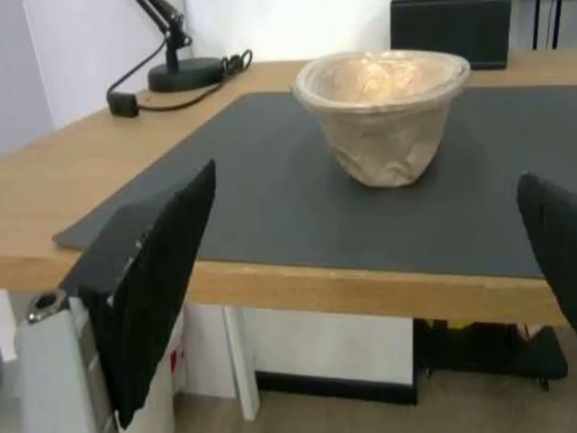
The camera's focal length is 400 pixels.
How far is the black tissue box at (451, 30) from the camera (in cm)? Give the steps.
Real span ≈ 19.5 cm
Edge pixels: (390, 30), (509, 30)
Span in pixels = 509 - 390 = 119 px
Depth = focal length · real span / span in pixels = 400 · 19.5 / 119 = 65.5 cm
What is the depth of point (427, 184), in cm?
34.2
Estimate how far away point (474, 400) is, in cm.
118.3
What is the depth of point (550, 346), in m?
1.266
